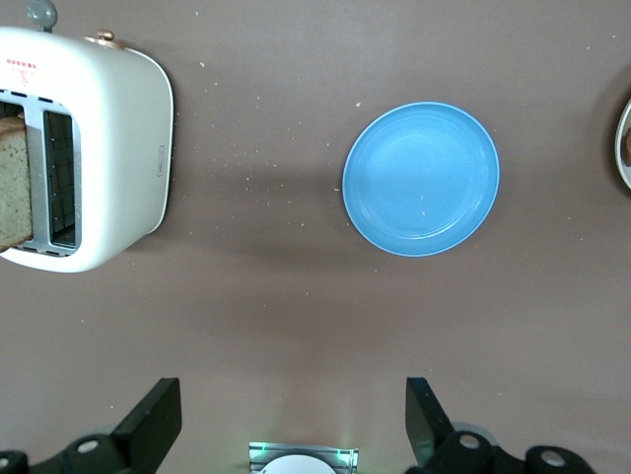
With pixel columns counted from the left edge, is the blue plate seen at (421, 180)'s column minus the centre column positive or negative? -> positive
Imagine arms parked at each side of the frame. Which arm, left or right, would need to stretch more to reach the toaster? -> right
Would a rightward sideways sweep of the gripper, in the camera's view, be the direction that could clip the toaster? -> no
